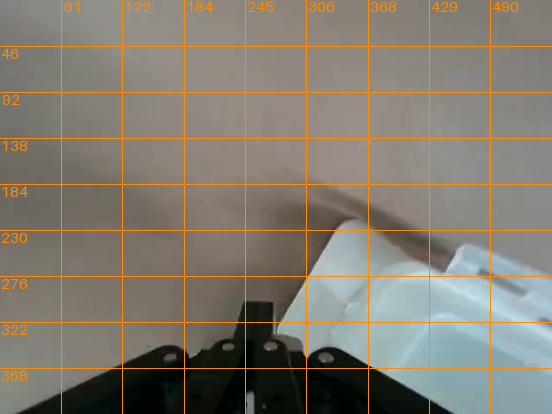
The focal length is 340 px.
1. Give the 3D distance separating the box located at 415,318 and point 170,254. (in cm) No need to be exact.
20cm
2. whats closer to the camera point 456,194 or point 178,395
point 178,395
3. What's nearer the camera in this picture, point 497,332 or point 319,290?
point 497,332
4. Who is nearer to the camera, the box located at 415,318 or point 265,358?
point 265,358
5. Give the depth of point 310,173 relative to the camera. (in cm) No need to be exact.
27cm
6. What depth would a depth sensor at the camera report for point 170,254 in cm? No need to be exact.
28cm
